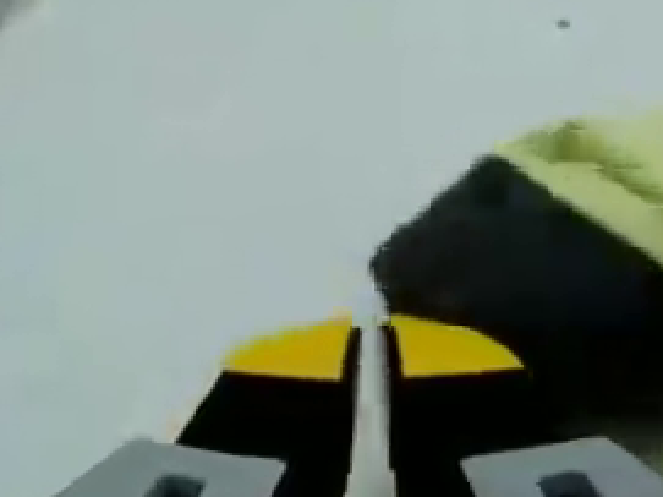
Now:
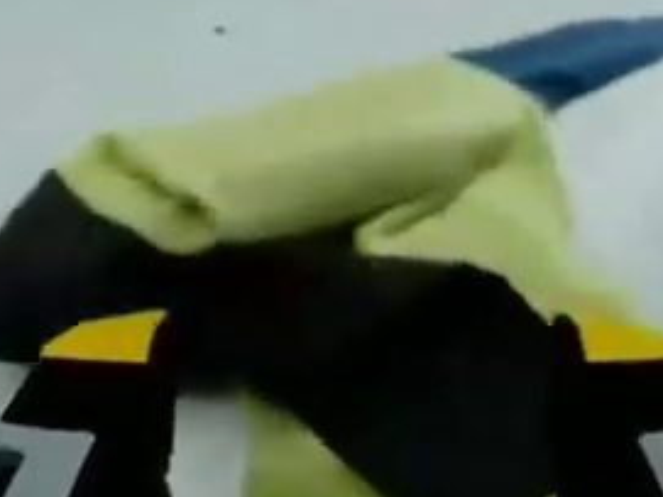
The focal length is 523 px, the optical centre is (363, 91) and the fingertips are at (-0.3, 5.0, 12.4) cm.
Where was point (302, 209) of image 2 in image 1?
out of view
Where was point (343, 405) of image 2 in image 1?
out of view
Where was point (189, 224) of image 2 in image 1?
out of view
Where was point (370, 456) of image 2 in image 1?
out of view
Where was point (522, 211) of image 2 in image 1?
out of view
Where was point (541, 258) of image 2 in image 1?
out of view
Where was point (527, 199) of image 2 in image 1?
out of view
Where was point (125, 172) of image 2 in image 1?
[628, 186]
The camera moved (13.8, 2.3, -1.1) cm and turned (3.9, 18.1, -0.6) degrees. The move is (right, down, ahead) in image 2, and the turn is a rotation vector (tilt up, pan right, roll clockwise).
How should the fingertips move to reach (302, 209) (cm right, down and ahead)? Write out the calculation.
Same point in image 1: out of view, so can't triangulate
Depth by eye ~ 20.3 cm
Right of the camera = (x - centre x) * depth / focal length = (302 - 363) * 20.3 / 523 = -2.4 cm
Down from the camera = (y - centre y) * depth / focal length = (209 - 91) * 20.3 / 523 = 4.6 cm
From the fingertips = (right, down, depth) - fingertips = (-2.4, 4.6, 20.3) - (-0.3, 5.0, 12.4) = (-2.1, -0.4, 7.9) cm
Is that point where the fingertips would close? no
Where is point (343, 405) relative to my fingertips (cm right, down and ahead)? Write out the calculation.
Same point in image 1: out of view, so can't triangulate
Depth by eye ~ 15.9 cm
Right of the camera ~ -0.7 cm
Down from the camera ~ 11.0 cm
From the fingertips = (right, down, depth) - fingertips = (-0.7, 11.0, 15.9) - (-0.3, 5.0, 12.4) = (-0.4, 6.0, 3.5) cm
Is that point where the fingertips would close? no
